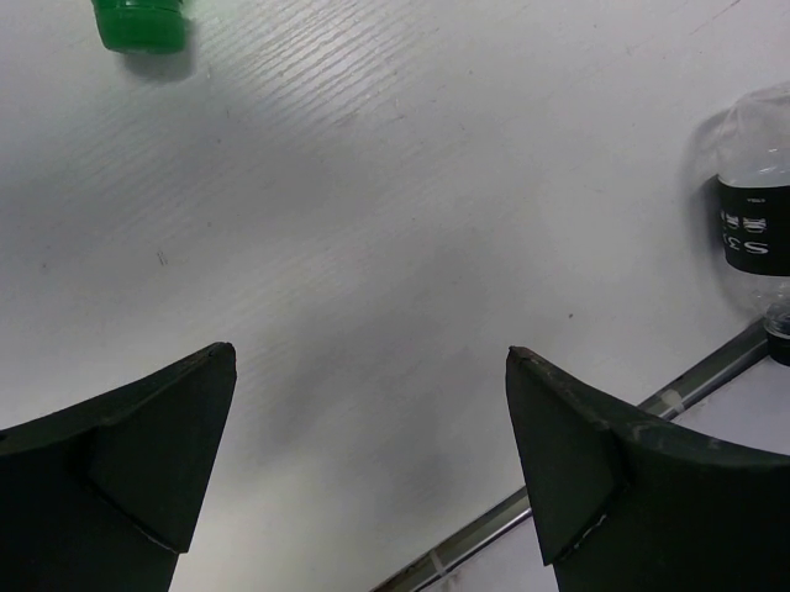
With x counting up from the image's left edge, would assigning the green bottle at column 132, row 25's x to the metal strip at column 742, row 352 by mistake give an x that is too large or too small? Too small.
If the green bottle at column 132, row 25 were in the middle of the frame, which direction, right or left, would the camera turn to put the metal strip there instead? Right.
If you read the image row by row starting at the bottom edge, which of the green bottle at column 132, row 25 or the metal strip comes up first? The metal strip.
A rope from the camera is just long enough to reach the green bottle at column 132, row 25. Would it reach the metal strip too? No.
If y grows downward from the top of the photo, does the green bottle at column 132, row 25 have a smaller y than the metal strip? Yes.
